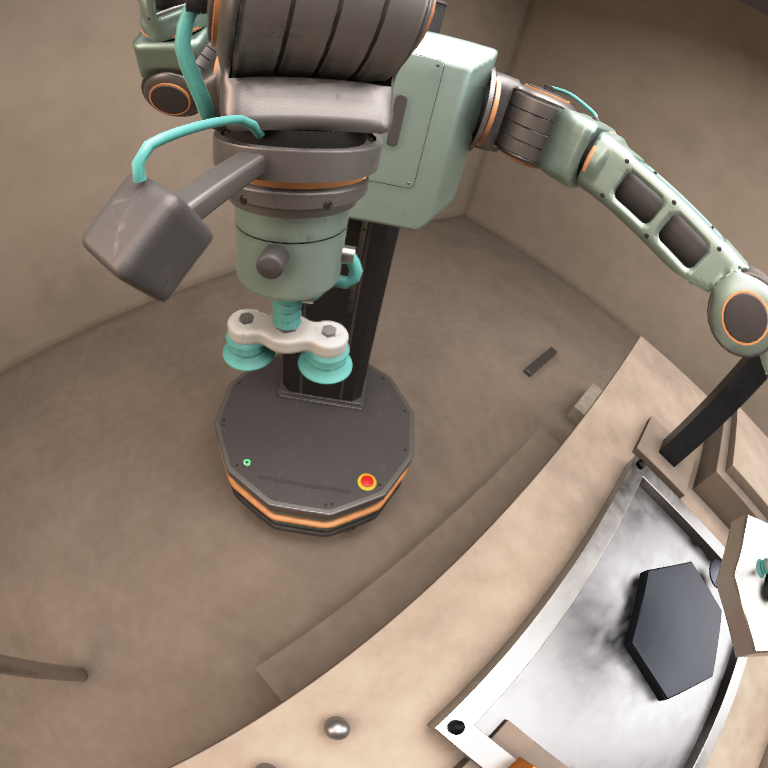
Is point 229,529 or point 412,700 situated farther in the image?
point 229,529

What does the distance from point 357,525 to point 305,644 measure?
1.274 ft

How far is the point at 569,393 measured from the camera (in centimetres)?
170.2

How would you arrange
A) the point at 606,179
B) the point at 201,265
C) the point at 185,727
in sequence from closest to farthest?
the point at 606,179, the point at 185,727, the point at 201,265

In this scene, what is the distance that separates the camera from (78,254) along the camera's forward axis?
1167mm

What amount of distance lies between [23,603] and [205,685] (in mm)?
640

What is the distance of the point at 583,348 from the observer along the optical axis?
6.505 ft

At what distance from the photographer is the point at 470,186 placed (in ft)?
8.90

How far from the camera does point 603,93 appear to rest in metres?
1.65

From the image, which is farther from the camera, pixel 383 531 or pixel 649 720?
pixel 383 531

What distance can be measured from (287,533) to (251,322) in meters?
1.00

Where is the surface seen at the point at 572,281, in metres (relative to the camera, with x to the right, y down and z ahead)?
(1.356, -0.737, 2.479)

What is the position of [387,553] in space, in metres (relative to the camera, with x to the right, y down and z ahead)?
(0.010, 0.505, 1.073)

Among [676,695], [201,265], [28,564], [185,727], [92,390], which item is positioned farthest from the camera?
[201,265]

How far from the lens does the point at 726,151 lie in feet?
4.16

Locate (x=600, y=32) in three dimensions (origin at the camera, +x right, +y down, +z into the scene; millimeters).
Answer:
(1348, -2188, 1402)

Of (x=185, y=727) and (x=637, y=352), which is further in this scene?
(x=637, y=352)

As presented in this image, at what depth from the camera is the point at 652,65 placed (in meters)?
1.31

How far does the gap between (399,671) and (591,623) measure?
1.079ft

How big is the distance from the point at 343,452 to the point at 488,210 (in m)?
2.50

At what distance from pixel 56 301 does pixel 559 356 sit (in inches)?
95.63

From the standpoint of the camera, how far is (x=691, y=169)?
149.5 cm

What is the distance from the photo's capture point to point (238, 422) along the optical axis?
3.225 feet
